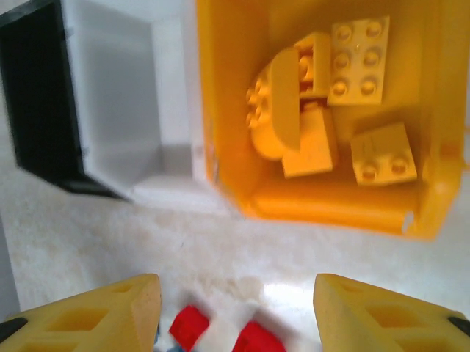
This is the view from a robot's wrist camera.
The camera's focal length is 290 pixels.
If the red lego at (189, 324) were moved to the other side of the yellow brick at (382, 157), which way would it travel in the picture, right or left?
Right.

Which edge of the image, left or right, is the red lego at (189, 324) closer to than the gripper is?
Left.

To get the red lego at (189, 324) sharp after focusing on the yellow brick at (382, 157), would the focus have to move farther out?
Yes.

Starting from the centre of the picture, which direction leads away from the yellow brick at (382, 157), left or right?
Left.

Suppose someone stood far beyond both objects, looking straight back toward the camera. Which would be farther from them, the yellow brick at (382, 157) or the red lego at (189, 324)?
The yellow brick.

